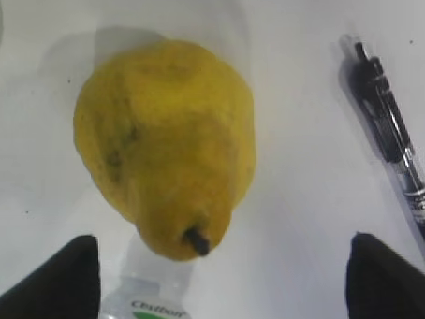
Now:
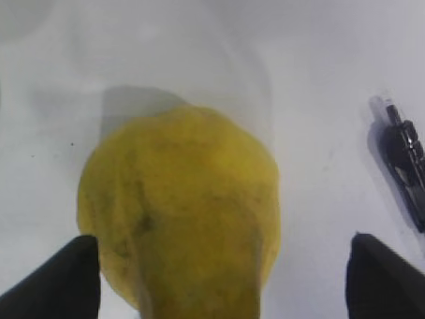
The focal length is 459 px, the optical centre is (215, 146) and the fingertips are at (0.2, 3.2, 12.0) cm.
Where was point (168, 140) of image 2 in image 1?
[152, 64]
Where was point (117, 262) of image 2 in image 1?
[110, 171]
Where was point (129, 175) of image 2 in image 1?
[118, 94]
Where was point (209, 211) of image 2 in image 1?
[187, 123]
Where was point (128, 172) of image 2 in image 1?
[117, 91]
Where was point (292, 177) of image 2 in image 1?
[269, 111]
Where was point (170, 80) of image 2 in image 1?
[156, 20]
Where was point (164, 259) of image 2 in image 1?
[149, 160]
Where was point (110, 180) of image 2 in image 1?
[102, 100]
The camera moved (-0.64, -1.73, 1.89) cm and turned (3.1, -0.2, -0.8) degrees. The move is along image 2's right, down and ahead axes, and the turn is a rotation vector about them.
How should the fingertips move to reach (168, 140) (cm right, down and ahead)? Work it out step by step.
Match in image 1: (152, 64)
Lens distortion: small
Without the rotation = (152, 64) rotated by (-3.1, 0.2, 0.8) degrees = (155, 89)
Parallax in y = 89 − 140 = -51 px
Pixels from centre = 89 − 146 = -57 px
Depth = (focal length × move down − pixels from centre × move ahead) / parallax = (459 × (-1.73) − (-57) × 1.89) / (-51) = (-794.07 − (-107.73)) / (-51) = -686.34 / (-51) = 13.5 cm
Right of the camera = (x − centre x) × depth / focal length = (168 − 215) × 13.5 / 459 = -1.4 cm
Down from the camera = (y − centre y) × depth / focal length = (140 − 146) × 13.5 / 459 = -0.2 cm
Offset = (right, down, depth) − fingertips = (-1.4, -0.2, 13.5) − (0.2, 3.2, 12.0) = (-1.6, -3.4, 1.5) cm
Between the fingers? no
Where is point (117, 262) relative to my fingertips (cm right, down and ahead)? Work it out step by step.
Match in image 1: (110, 171)
Lens distortion: small
Without the rotation = (110, 171) rotated by (-3.1, 0.2, 0.8) degrees = (111, 195)
Parallax in y = 195 − 262 = -67 px
Pixels from centre = 195 − 146 = 49 px
Depth = (focal length × move down − pixels from centre × move ahead) / parallax = (459 × (-1.73) − 49 × 1.89) / (-67) = (-794.07 − 92.61) / (-67) = -886.68 / (-67) = 13.2 cm
Right of the camera = (x − centre x) × depth / focal length = (117 − 215) × 13.2 / 459 = -2.8 cm
Down from the camera = (y − centre y) × depth / focal length = (262 − 146) × 13.2 / 459 = 3.3 cm
Offset = (right, down, depth) − fingertips = (-2.8, 3.3, 13.2) − (0.2, 3.2, 12.0) = (-3.0, 0.1, 1.2) cm
Between the fingers? maybe
